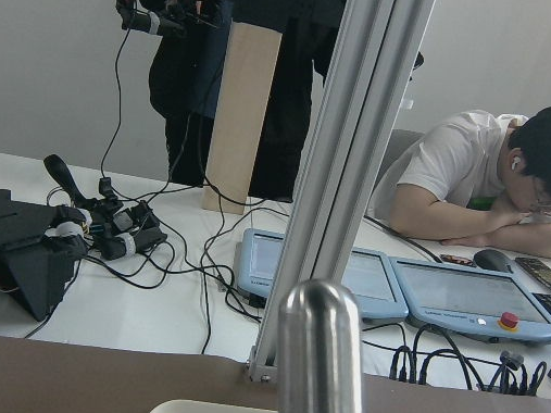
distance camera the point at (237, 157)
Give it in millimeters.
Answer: ~1089 mm
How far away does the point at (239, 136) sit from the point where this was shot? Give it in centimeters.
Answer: ~107.0 cm
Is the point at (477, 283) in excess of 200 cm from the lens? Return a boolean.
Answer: False
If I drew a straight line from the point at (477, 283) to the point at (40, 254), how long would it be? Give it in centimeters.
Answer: ~81.5 cm
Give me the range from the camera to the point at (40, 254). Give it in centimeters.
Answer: ~65.8 cm
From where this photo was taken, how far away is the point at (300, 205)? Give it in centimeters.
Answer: ~44.9 cm
